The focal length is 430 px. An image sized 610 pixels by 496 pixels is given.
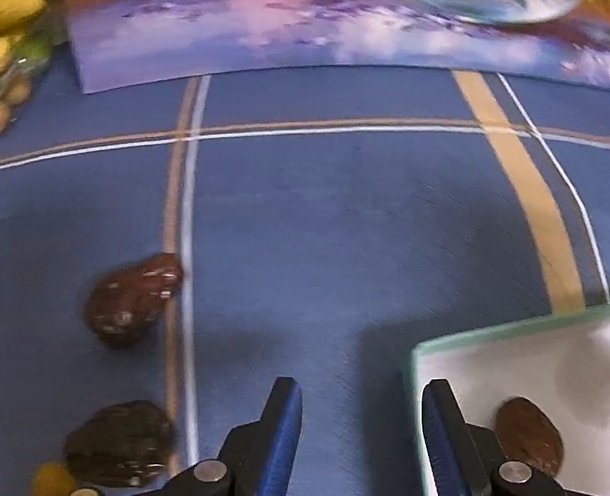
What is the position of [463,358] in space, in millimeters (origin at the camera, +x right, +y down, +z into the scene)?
(75, 53, 191)

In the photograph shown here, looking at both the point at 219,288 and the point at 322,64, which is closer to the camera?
the point at 219,288

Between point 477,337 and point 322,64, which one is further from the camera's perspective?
point 322,64

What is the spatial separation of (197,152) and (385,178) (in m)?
0.116

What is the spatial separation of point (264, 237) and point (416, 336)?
93 millimetres

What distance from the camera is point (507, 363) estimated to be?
19.3 cm

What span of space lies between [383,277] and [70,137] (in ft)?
0.776

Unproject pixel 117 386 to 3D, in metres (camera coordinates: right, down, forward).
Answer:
(-0.093, 0.065, 0.188)

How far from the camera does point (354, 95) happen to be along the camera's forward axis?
11.39 inches

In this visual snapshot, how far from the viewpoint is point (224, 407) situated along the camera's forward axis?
18.5cm

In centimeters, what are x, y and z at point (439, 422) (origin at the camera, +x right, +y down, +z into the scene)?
(3.0, 4.0, 8.8)

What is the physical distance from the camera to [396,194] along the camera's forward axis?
0.796 feet

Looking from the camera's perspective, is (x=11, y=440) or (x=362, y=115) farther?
(x=362, y=115)

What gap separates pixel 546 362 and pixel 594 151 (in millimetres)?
187

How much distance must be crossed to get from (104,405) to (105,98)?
225mm

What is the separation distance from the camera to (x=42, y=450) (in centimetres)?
16.9

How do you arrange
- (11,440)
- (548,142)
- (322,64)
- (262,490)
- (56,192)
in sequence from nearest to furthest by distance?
(262,490), (11,440), (56,192), (548,142), (322,64)

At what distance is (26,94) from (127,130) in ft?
0.424

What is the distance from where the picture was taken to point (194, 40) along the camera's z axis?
0.281 metres

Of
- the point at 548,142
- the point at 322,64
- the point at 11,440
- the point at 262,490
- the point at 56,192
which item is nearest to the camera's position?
the point at 262,490

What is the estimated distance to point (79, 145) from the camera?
0.266m

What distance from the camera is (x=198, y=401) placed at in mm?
186

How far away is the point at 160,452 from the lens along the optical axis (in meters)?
0.155
